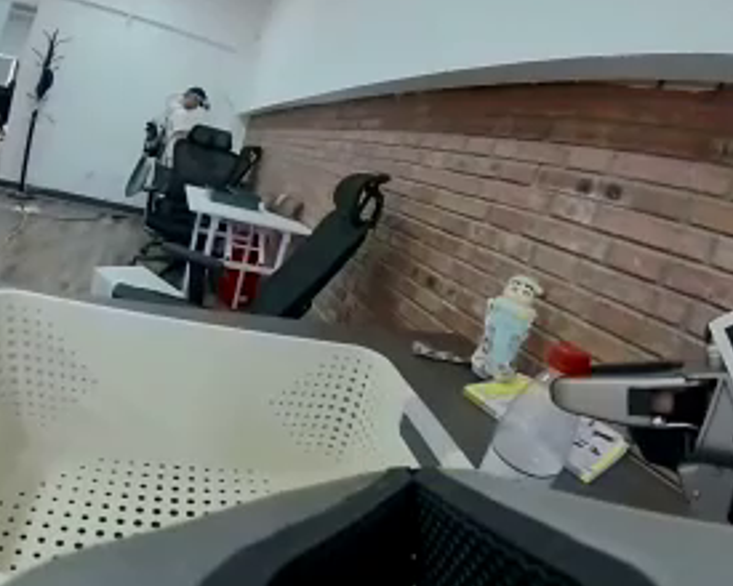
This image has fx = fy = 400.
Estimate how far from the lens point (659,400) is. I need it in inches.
8.7 inches

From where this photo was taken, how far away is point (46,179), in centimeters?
375.4 centimeters

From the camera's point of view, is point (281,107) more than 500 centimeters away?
nope

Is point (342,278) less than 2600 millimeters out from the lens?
yep

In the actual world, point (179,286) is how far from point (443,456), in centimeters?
270.3 centimeters

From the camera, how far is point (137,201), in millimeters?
4259 millimeters

